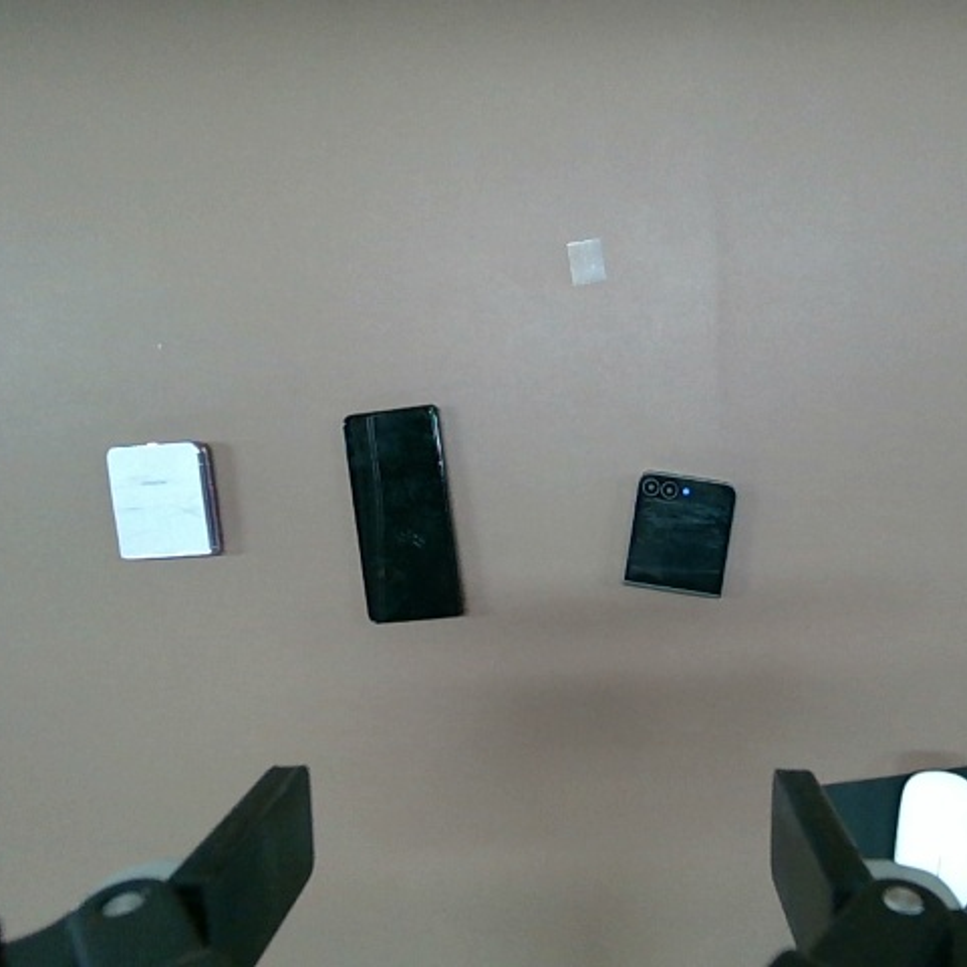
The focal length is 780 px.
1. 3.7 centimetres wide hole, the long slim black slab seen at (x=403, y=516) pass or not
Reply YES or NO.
NO
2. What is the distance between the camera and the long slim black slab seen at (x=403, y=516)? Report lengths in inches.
Roughly 22.7 inches.
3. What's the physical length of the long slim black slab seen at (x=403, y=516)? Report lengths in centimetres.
Somewhere around 15.5 centimetres.
